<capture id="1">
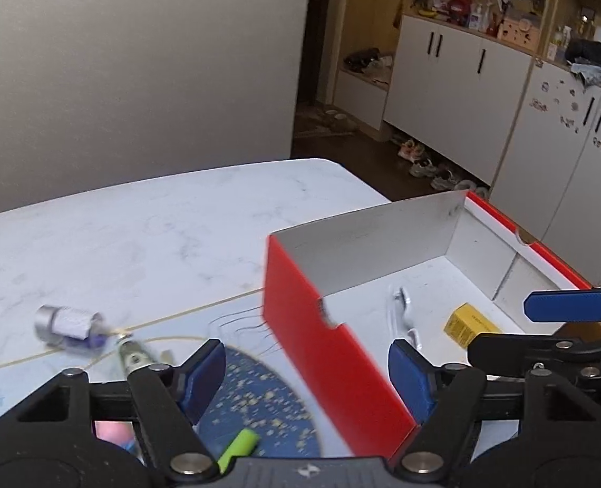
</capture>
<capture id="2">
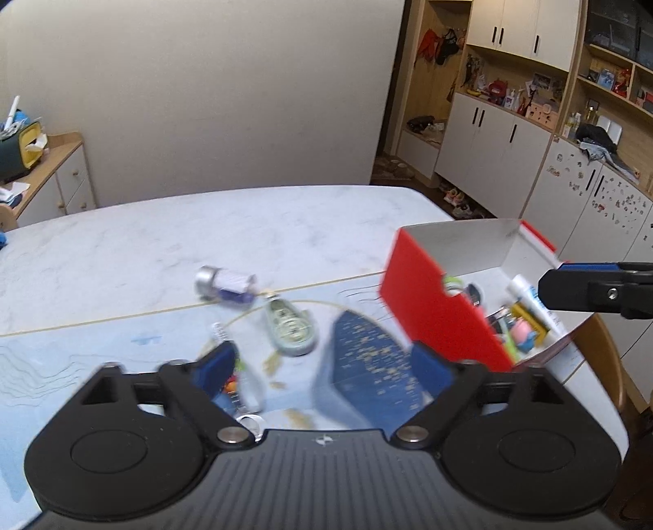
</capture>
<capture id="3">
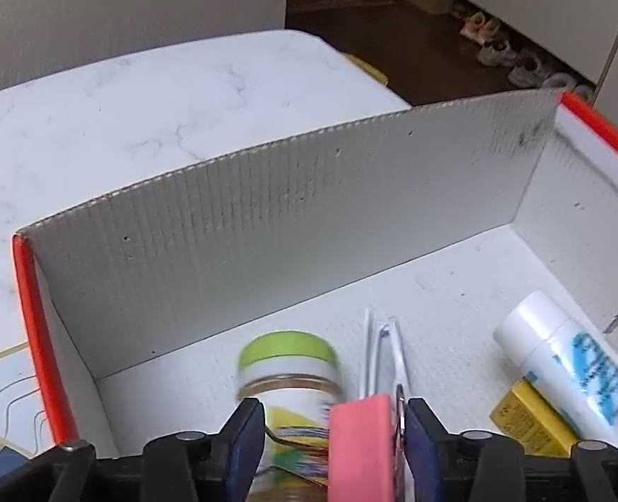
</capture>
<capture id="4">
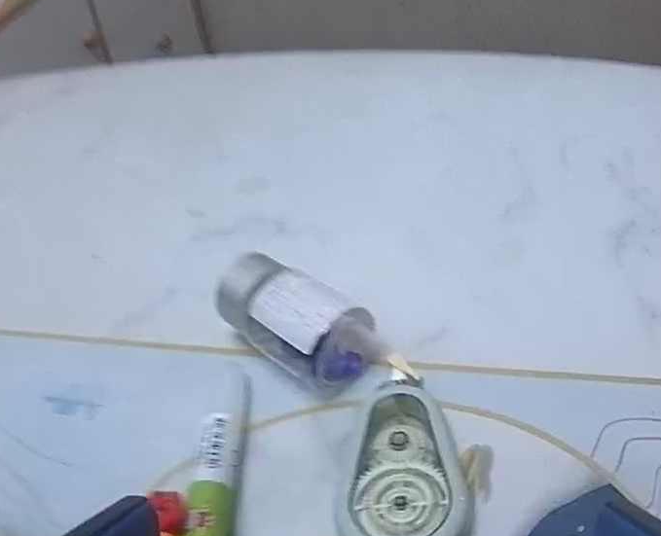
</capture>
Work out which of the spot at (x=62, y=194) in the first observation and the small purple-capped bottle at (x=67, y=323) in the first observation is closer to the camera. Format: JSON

{"answer": "small purple-capped bottle at (x=67, y=323) in the first observation"}

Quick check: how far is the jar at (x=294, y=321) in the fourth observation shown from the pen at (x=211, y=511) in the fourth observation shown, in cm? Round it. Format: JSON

{"answer_cm": 9}

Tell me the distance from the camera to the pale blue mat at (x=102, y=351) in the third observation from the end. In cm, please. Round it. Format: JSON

{"answer_cm": 28}

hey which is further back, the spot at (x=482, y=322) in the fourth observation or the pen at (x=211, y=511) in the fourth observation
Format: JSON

{"answer": "spot at (x=482, y=322) in the fourth observation"}

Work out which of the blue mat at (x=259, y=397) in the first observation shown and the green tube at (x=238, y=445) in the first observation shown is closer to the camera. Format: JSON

{"answer": "green tube"}

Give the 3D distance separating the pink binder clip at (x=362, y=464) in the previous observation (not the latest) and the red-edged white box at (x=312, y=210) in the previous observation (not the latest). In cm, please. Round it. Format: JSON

{"answer_cm": 13}

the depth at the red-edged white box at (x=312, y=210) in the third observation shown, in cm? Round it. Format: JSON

{"answer_cm": 24}

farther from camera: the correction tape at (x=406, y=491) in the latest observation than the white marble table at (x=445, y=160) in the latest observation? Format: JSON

{"answer": false}

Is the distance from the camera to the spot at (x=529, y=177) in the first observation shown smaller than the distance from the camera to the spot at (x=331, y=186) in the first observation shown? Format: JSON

{"answer": false}

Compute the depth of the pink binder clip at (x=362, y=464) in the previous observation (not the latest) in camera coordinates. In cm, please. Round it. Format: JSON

{"answer_cm": 14}

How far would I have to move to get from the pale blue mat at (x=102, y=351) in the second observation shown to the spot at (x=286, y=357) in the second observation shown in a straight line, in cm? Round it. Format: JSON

{"answer_cm": 22}

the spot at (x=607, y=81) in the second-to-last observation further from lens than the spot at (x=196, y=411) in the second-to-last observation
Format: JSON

{"answer": true}

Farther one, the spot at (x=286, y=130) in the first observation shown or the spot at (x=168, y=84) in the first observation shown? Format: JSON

{"answer": "spot at (x=286, y=130) in the first observation shown"}

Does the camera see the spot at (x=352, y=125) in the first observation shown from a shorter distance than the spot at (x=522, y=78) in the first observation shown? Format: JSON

{"answer": false}

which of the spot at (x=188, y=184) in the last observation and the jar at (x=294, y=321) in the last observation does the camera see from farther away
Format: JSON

{"answer": "spot at (x=188, y=184) in the last observation"}

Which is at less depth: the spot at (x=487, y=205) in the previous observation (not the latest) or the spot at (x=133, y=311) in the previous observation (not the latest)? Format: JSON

{"answer": "spot at (x=133, y=311) in the previous observation (not the latest)"}

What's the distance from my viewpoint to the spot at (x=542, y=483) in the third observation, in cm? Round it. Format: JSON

{"answer_cm": 8}

